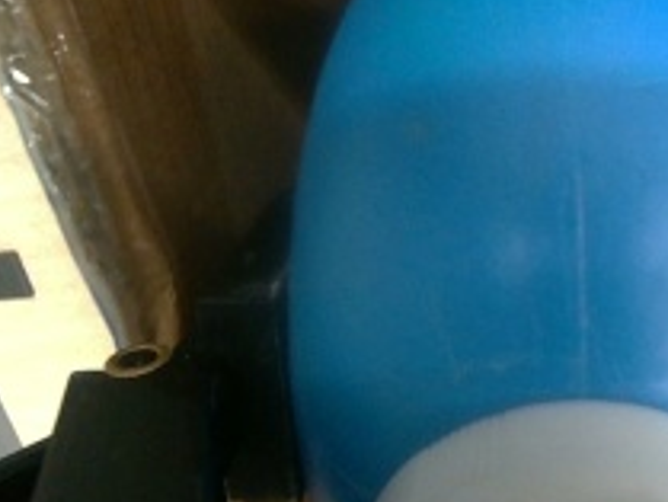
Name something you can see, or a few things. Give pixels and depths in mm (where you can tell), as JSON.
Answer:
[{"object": "brown cardboard box", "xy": [62, 91], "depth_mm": 65}, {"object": "blue bottle", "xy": [580, 219]}]

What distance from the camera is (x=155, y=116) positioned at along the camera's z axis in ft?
0.257

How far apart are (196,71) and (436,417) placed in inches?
1.99

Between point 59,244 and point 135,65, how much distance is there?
0.771 feet

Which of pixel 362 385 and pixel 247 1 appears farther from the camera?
pixel 247 1

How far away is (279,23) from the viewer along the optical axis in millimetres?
114

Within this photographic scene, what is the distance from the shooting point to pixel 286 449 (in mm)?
84

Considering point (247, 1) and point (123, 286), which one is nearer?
point (123, 286)

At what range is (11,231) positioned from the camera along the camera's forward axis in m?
0.295

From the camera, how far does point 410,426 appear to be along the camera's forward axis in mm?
68

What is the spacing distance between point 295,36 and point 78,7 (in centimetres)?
6.0

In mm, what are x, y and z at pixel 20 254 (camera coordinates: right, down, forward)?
(-121, 0, 299)

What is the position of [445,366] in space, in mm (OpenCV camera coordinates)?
(11, 11, 67)

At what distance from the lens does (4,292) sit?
0.309 metres

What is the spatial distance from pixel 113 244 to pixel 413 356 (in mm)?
31

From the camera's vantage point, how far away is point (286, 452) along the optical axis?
8.4cm

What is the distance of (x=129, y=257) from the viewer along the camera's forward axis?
74 mm
